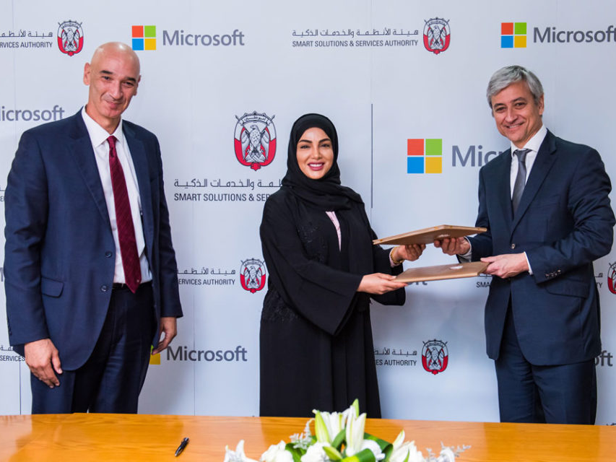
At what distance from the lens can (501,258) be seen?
8.24 ft

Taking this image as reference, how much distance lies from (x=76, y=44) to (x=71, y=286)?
1646mm

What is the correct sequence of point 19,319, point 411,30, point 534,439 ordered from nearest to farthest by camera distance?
point 534,439
point 19,319
point 411,30

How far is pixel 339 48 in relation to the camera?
10.9 ft

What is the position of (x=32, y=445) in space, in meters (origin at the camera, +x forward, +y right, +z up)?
(1.56, -0.69, -0.53)

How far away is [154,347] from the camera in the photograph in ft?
8.57

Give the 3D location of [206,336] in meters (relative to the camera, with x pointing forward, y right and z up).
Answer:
(3.47, -0.56, -0.58)

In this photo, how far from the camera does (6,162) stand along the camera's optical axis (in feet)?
11.1

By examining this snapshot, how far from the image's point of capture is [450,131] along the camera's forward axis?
10.8 feet

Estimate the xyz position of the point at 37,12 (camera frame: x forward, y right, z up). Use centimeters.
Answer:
(337, -145, 117)

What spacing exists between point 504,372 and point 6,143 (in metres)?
2.79

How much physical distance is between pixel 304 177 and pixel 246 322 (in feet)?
3.72

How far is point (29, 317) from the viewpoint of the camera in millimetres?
2259

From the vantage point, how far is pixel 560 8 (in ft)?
10.5

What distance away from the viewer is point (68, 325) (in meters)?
2.33

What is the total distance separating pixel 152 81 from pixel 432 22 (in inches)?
60.4

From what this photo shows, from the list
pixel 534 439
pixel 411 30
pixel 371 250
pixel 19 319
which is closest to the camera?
pixel 534 439

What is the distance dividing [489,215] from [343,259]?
0.68m

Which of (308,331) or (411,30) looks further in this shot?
(411,30)

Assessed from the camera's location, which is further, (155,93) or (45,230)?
(155,93)

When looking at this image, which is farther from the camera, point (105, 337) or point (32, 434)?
point (105, 337)

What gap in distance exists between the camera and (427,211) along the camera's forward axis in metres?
3.35

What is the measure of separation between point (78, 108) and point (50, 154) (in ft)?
3.89
